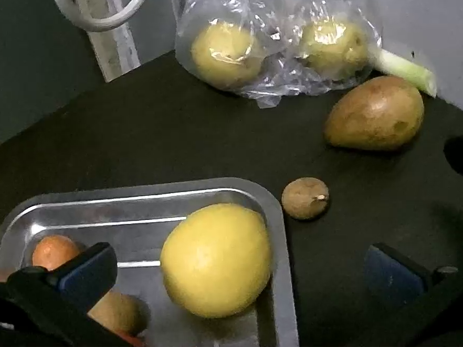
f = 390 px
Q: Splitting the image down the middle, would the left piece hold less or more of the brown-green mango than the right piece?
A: less
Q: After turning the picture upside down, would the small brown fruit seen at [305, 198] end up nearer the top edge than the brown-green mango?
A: yes
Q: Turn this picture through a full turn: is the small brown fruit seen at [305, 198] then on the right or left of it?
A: right
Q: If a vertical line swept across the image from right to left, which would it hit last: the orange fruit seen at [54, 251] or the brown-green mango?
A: the orange fruit
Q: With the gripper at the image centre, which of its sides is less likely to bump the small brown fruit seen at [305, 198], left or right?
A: left
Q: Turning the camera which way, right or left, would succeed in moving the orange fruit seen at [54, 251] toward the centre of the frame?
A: left
